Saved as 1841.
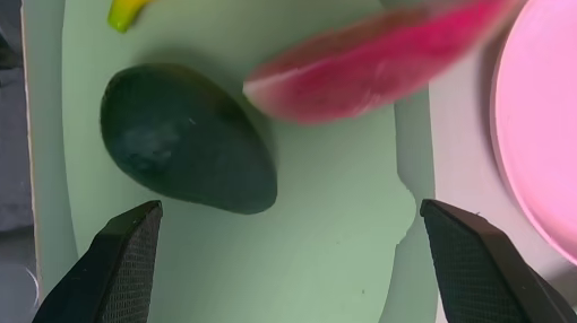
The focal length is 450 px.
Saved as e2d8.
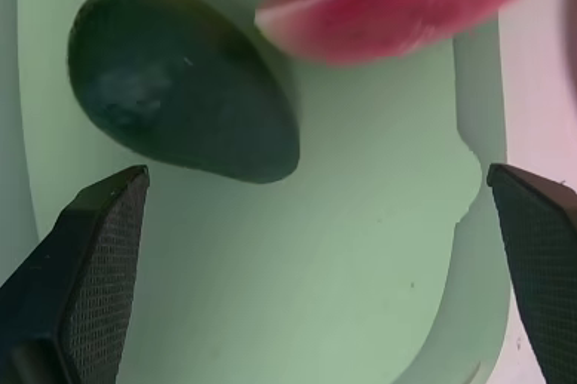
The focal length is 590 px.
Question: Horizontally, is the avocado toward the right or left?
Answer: Left.

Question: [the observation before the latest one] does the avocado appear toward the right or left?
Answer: Left.

